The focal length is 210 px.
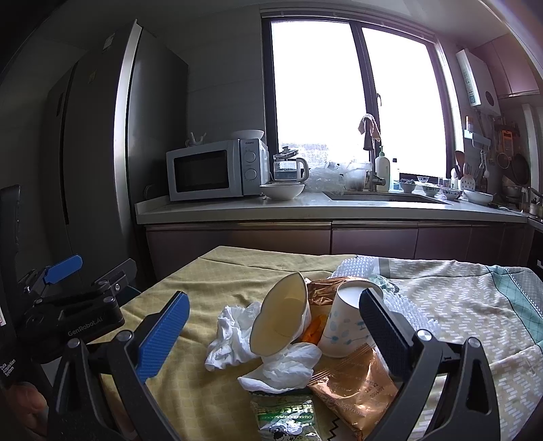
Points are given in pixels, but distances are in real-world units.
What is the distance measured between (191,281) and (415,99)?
5.799ft

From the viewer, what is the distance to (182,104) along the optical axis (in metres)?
1.02

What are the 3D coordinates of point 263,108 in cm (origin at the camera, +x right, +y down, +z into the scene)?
(-5.6, -76.2, 107.8)

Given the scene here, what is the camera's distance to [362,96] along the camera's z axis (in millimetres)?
1081

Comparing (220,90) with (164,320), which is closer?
(164,320)

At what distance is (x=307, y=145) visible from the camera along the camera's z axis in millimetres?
1233

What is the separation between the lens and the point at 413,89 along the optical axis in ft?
3.28

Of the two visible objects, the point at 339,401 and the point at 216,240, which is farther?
the point at 216,240

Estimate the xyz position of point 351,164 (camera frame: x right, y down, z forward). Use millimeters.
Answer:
(438, -401, 1060)

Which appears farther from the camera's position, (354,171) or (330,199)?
(354,171)

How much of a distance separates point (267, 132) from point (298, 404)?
4.376 ft

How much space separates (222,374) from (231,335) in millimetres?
52

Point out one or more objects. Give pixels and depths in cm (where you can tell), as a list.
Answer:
- copper foil packet [353, 387]: 15.0 cm
- bright window [356, 101]
- white microwave [217, 171]: 84.7 cm
- green snack packet [287, 419]
- tipped paper cup [280, 321]: 19.0 cm
- white bowl [282, 191]: 79.6 cm

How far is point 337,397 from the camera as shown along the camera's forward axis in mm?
143

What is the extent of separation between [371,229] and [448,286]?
38.0 centimetres

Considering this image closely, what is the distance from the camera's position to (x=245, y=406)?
150mm

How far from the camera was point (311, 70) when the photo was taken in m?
1.07

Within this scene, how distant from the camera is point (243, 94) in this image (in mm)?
1054
